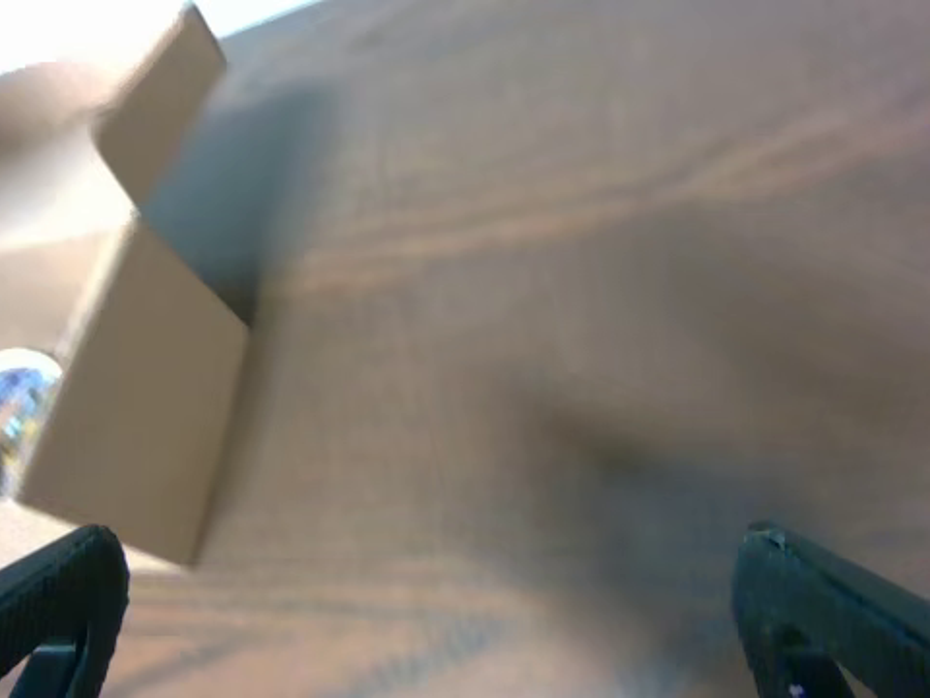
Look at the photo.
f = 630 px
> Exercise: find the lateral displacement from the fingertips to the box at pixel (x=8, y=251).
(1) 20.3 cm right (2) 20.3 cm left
(2) 20.3 cm left
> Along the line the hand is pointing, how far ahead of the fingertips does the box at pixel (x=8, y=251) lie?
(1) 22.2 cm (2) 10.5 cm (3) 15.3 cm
(1) 22.2 cm
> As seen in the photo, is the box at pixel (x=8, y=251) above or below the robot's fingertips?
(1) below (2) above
(2) above
